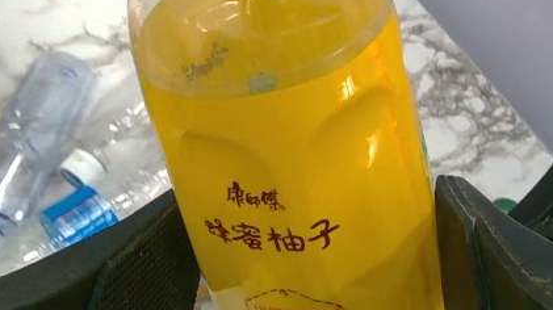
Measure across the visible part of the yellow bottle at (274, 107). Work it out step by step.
Real size: about 4.8 cm
Edge pixels: (158, 132), (407, 80)
Apparent size = sqrt((407 - 158)^2 + (132 - 80)^2) = 254 px
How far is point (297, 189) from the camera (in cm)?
10.1
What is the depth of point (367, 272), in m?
0.12
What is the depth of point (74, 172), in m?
0.46
